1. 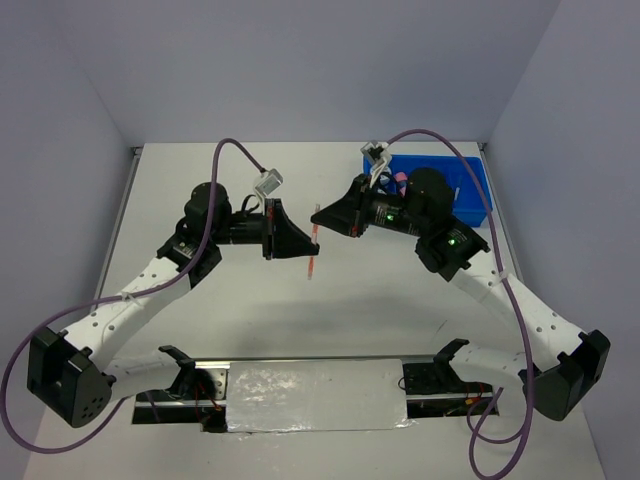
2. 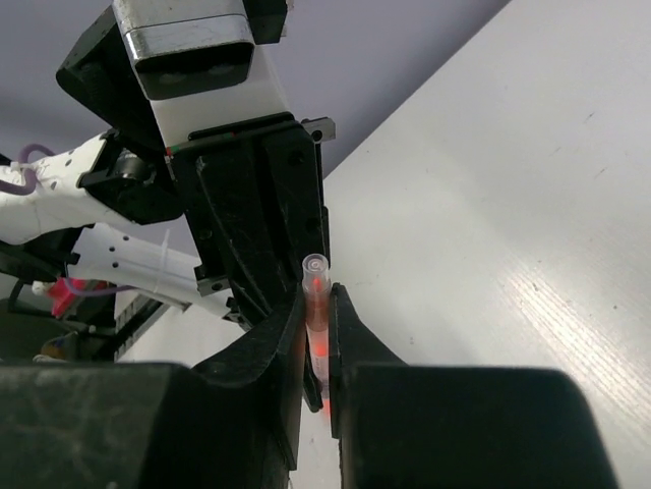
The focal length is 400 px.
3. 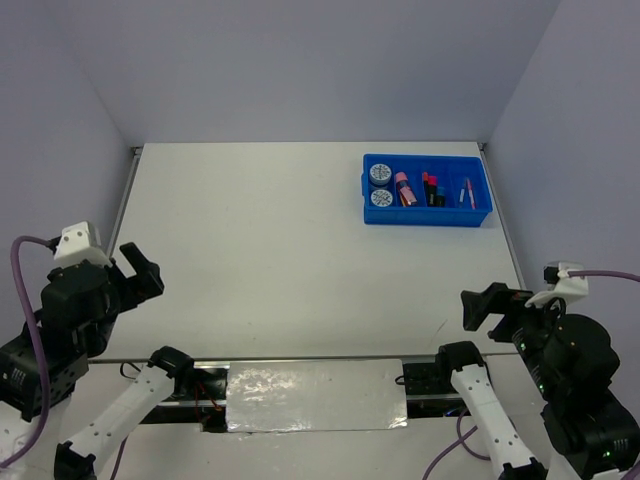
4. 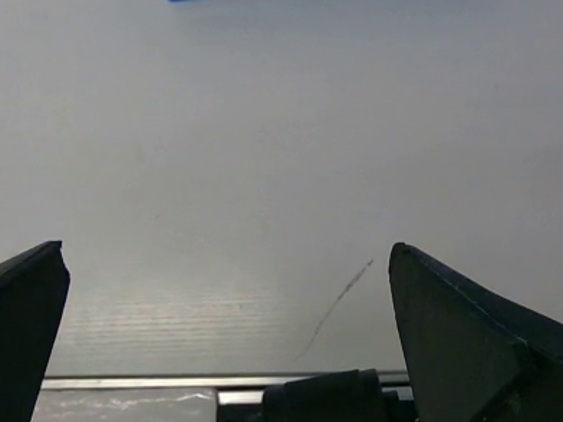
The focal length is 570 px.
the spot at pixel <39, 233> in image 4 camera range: 52.1 centimeters
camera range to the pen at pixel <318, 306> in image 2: 13.3 centimeters
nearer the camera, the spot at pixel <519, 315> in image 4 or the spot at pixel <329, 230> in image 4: The spot at pixel <519, 315> in image 4
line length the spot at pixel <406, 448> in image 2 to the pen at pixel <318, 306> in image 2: 10.4 centimeters
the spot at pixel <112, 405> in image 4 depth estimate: 46.1 centimeters
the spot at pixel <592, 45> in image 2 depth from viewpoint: 53.9 centimeters
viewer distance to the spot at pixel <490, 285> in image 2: 47.7 centimeters
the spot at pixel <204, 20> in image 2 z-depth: 13.4 centimeters
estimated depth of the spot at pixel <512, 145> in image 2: 54.9 centimeters
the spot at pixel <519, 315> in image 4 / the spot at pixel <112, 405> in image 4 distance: 42.8 centimeters
